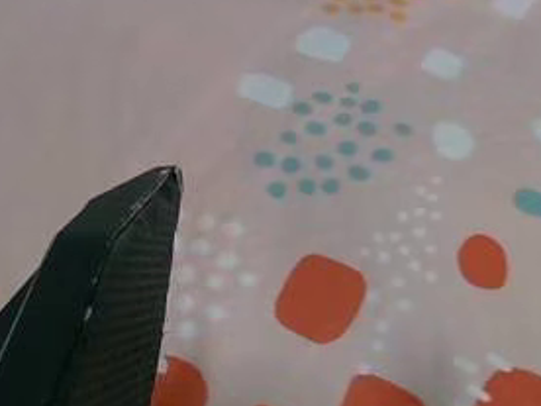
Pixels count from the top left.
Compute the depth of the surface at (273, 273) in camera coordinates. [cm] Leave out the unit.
29.4

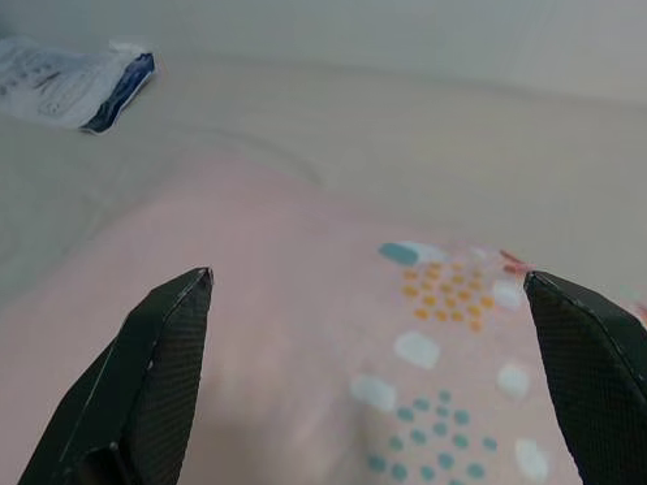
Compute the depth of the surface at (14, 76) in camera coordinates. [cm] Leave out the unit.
84.9

